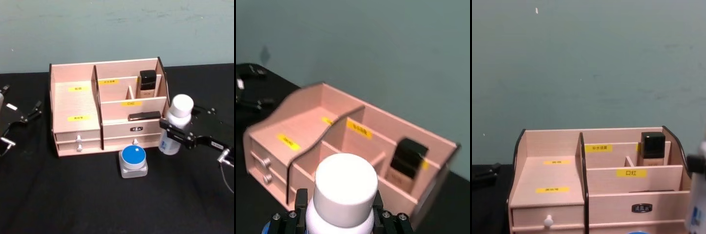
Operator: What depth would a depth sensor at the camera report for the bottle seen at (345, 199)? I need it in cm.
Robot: 11.4 centimetres
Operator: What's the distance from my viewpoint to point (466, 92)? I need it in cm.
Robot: 47.5 centimetres
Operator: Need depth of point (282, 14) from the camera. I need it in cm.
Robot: 73.7 centimetres
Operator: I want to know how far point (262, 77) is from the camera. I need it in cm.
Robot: 45.9 centimetres
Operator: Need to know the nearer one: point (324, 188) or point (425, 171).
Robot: point (324, 188)
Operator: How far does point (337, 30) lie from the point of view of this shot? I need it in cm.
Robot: 62.0 centimetres
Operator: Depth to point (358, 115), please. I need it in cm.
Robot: 41.7 centimetres
